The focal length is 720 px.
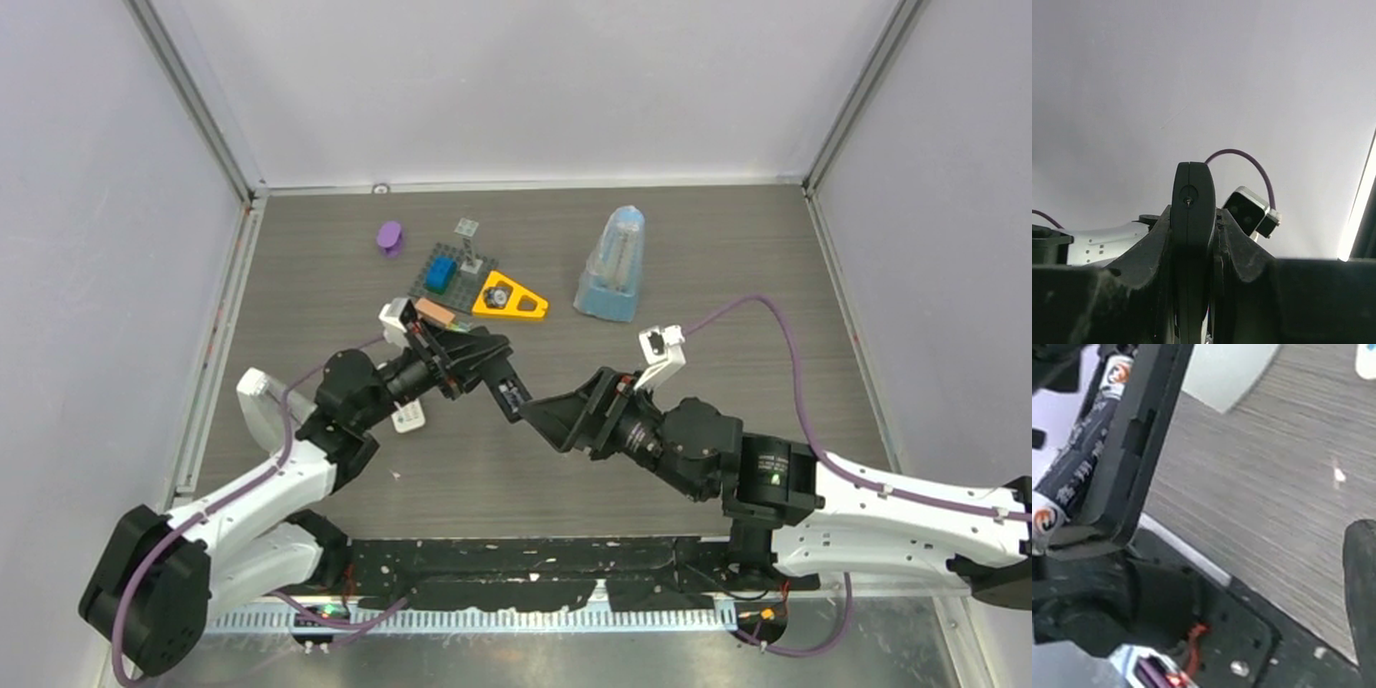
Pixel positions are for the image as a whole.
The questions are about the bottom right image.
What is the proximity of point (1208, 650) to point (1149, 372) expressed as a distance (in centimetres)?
40.3

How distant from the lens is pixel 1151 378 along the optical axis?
0.155m

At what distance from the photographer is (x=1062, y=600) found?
463 millimetres

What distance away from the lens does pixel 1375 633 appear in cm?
12.8

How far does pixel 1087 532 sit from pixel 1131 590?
0.348 meters

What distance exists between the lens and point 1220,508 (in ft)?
1.887

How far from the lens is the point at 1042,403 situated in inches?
30.52

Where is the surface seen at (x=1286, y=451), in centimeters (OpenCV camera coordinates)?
(6.0, -4.8, 53.0)

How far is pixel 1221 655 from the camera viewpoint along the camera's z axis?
525mm

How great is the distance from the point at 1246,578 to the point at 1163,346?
38.9 cm

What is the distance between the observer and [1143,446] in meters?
0.153

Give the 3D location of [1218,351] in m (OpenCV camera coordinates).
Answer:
(0.010, -0.125, 0.541)

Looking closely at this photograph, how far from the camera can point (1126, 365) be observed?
0.168 meters

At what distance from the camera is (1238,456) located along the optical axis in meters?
0.572

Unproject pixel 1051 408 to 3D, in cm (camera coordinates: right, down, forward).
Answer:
(-16.9, -11.9, 78.1)
